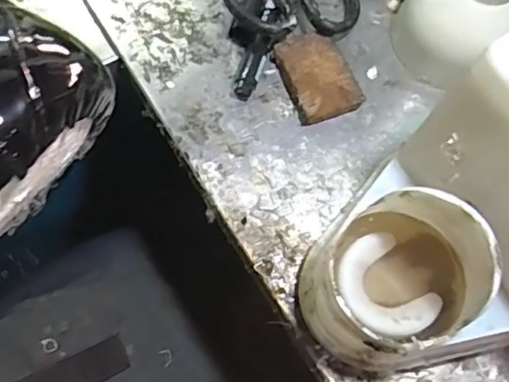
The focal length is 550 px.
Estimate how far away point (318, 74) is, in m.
0.416
